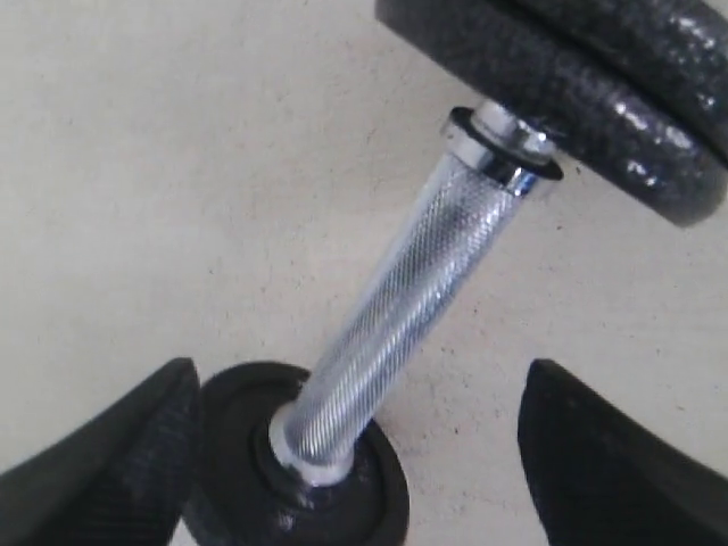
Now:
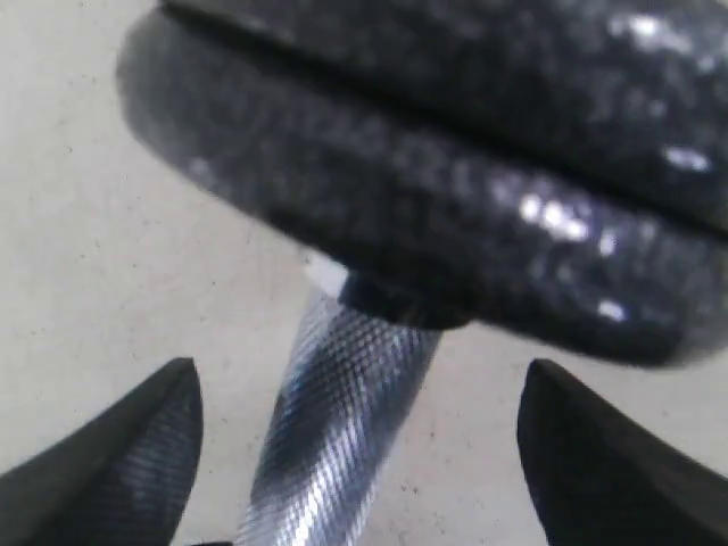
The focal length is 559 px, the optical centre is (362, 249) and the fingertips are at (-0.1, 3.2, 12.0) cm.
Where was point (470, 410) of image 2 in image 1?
[508, 296]
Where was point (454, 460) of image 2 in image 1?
[487, 332]
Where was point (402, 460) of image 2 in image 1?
[447, 327]
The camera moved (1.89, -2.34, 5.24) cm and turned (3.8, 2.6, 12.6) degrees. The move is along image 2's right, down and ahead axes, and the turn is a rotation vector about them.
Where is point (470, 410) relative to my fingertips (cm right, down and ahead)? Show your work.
In image 1: (508, 296)
Lens distortion: small
Corrected for the turn = (508, 296) rotated by (-3.8, -2.6, -12.6) degrees = (493, 302)
Shift in y = 302 - 410 = -108 px
Pixels from centre = 302 - 249 = 53 px
Depth = (focal length * move down - pixels from centre * move ahead) / shift = (559 * (-2.34) - 53 * 5.24) / (-108) = (-1308.06 - 277.72) / (-108) = -1585.78 / (-108) = 14.7 cm
Right of the camera = (x - centre x) * depth / focal length = (470 - 362) * 14.7 / 559 = 2.8 cm
Down from the camera = (y - centre y) * depth / focal length = (410 - 249) * 14.7 / 559 = 4.2 cm
Offset = (right, down, depth) - fingertips = (2.8, 4.2, 14.7) - (-0.1, 3.2, 12.0) = (2.9, 1.0, 2.7) cm
Would the fingertips close on that exact spot? no
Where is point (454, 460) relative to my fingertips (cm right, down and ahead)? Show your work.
In image 1: (487, 332)
Lens distortion: small
Corrected for the turn = (487, 332) rotated by (-3.8, -2.6, -12.6) degrees = (481, 342)
Shift in y = 342 - 460 = -118 px
Pixels from centre = 342 - 249 = 93 px
Depth = (focal length * move down - pixels from centre * move ahead) / shift = (559 * (-2.34) - 93 * 5.24) / (-118) = (-1308.06 - 487.32) / (-118) = -1795.38 / (-118) = 15.2 cm
Right of the camera = (x - centre x) * depth / focal length = (454 - 362) * 15.2 / 559 = 2.5 cm
Down from the camera = (y - centre y) * depth / focal length = (460 - 249) * 15.2 / 559 = 5.7 cm
Offset = (right, down, depth) - fingertips = (2.5, 5.7, 15.2) - (-0.1, 3.2, 12.0) = (2.6, 2.5, 3.2) cm
Would the fingertips close on that exact spot? no
